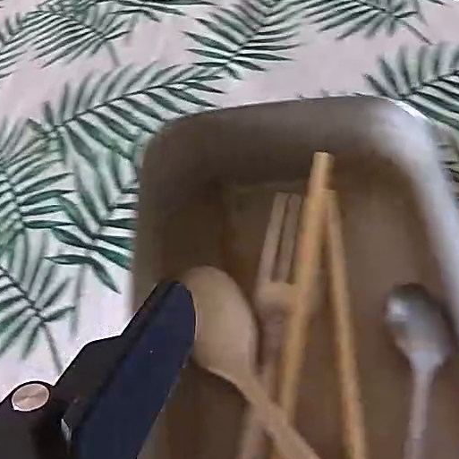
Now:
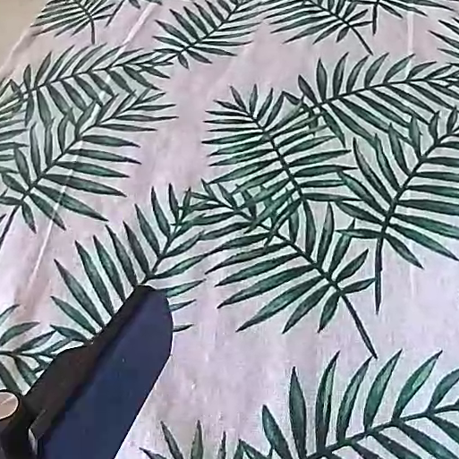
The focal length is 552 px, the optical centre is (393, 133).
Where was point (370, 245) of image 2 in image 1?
[74, 271]
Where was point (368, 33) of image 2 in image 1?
[120, 44]
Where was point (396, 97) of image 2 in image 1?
[129, 109]
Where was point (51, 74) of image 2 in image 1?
out of view
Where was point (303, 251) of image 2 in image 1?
[17, 281]
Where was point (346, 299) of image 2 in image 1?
[46, 327]
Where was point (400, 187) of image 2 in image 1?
[111, 206]
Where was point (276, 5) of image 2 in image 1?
[44, 30]
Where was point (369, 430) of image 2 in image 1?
out of view
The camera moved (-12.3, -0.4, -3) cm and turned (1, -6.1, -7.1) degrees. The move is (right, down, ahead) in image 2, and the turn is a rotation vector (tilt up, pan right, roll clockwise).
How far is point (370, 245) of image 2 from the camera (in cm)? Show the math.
Same point in image 1: (74, 271)
Lens distortion: too large to triangulate
Depth by eye ≈ 26.8 cm
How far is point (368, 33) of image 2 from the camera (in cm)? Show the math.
Same point in image 1: (120, 44)
Lens distortion: too large to triangulate
Depth by eye ≈ 39.1 cm
